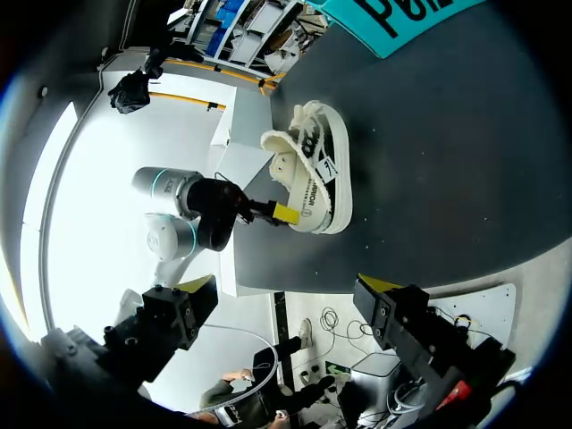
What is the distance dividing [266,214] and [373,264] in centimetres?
17.5

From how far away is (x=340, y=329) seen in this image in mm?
1114

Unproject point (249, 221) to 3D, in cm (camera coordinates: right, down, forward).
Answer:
(-6.8, 1.5, 34.1)

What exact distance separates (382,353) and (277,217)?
1.024 meters

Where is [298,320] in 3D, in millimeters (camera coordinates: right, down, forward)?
(101, 983, 1522)

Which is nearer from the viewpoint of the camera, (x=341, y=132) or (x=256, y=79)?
(x=341, y=132)

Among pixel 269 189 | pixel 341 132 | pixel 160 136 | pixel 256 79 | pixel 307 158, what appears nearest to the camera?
pixel 307 158

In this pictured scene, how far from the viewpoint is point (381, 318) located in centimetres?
7.0

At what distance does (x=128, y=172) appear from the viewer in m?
1.223

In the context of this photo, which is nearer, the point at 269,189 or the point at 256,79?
the point at 269,189

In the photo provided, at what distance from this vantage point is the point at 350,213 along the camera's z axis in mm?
288

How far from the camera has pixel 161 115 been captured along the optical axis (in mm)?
1475

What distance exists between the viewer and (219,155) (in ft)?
2.774

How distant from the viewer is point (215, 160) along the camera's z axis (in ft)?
2.725

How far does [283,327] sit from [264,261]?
1.493 meters

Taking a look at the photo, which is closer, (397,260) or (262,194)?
(397,260)

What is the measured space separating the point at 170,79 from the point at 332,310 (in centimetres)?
280.5

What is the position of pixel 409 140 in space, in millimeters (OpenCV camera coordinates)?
(169, -99, 206)

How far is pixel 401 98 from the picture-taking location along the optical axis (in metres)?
0.209

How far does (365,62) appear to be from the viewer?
0.853ft

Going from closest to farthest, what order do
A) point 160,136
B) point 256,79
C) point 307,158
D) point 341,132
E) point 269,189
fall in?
1. point 307,158
2. point 341,132
3. point 269,189
4. point 160,136
5. point 256,79

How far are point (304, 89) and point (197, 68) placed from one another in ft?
7.116

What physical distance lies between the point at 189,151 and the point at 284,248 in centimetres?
163.8
